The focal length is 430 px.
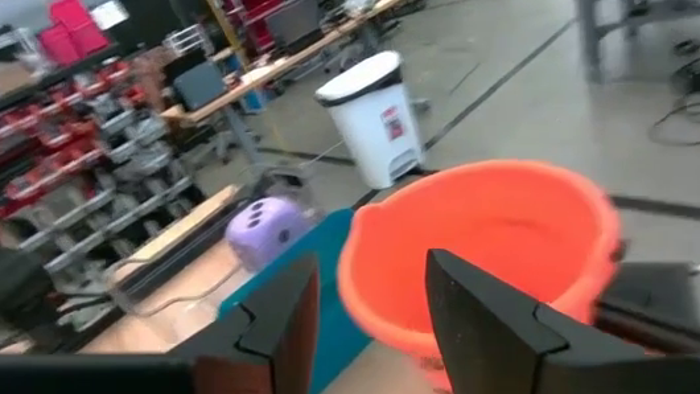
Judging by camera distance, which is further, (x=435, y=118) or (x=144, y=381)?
(x=435, y=118)

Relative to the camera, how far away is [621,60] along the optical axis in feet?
8.10

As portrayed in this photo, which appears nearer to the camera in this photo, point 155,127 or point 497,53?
point 155,127

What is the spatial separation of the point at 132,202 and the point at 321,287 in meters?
1.94

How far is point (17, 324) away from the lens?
0.54m

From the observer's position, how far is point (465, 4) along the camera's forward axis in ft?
16.35

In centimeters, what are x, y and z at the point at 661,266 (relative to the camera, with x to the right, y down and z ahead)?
(54.0, 12.1, 76.2)

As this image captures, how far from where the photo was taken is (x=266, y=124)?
162.45 inches

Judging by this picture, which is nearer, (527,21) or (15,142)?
(15,142)

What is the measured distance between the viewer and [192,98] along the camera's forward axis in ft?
7.15

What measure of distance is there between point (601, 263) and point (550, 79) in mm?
2777

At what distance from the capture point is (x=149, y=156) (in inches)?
83.70

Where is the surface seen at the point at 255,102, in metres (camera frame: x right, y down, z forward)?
(-0.903, -0.896, 3.991)

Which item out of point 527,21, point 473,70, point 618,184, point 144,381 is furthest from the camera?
point 527,21

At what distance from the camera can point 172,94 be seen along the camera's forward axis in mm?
2351

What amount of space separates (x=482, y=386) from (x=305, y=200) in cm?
50.3

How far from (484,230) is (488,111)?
244.1 centimetres

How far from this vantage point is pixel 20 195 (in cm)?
186.8

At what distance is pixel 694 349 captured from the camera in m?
0.28

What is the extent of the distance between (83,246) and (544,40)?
327.3 cm

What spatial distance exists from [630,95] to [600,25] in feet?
1.50

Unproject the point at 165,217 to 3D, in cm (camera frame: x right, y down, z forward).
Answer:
(-98.1, 10.9, 221.0)

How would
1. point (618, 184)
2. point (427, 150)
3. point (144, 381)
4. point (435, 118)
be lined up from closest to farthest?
point (144, 381), point (618, 184), point (427, 150), point (435, 118)
